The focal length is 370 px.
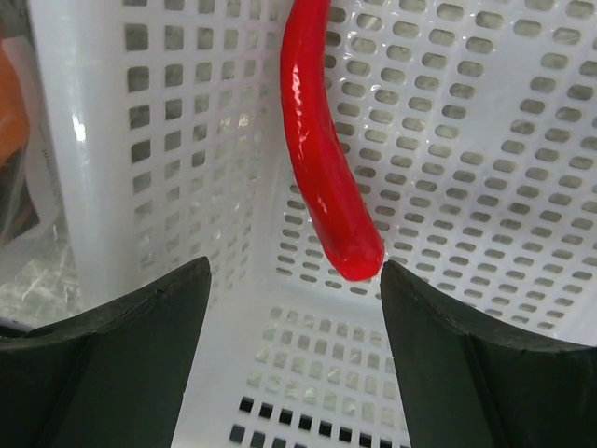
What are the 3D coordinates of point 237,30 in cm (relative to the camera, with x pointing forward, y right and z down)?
(12.9, -2.4, -6.8)

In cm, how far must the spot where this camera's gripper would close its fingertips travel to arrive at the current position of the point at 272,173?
6.5

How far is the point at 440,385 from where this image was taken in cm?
8.2

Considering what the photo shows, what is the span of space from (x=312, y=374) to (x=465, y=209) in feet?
0.40

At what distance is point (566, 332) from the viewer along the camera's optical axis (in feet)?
0.70

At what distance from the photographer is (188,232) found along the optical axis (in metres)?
0.15

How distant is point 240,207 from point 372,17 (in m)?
0.10

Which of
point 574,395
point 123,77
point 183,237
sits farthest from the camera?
point 183,237

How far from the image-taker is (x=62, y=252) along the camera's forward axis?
263 mm

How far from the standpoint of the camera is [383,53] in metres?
0.16

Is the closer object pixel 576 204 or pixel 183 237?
pixel 183 237

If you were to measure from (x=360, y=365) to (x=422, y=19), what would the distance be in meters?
0.18

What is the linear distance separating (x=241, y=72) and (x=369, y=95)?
63mm

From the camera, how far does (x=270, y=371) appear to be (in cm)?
19.8

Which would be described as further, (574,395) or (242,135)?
(242,135)

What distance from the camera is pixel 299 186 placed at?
172mm

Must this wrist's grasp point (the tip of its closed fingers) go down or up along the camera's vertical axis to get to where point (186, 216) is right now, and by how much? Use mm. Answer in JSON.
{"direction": "up", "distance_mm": 21}

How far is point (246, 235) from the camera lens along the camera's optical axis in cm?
20.1

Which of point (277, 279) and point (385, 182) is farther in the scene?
point (277, 279)

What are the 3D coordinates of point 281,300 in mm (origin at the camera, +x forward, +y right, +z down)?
(228, -15, 49)

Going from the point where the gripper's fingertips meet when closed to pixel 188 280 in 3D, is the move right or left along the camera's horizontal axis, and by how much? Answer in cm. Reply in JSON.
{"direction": "left", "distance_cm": 3.5}

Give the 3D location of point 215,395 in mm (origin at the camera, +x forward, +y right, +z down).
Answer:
(182, -45, 87)

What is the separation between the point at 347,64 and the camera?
16.7 centimetres

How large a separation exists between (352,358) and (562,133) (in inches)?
6.16

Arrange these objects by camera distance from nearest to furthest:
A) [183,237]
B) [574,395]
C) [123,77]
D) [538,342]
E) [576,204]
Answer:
1. [574,395]
2. [538,342]
3. [123,77]
4. [183,237]
5. [576,204]

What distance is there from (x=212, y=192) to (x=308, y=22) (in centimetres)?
7.9

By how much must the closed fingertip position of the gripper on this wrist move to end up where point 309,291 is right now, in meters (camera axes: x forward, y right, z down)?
(0.082, 0.008, 0.025)
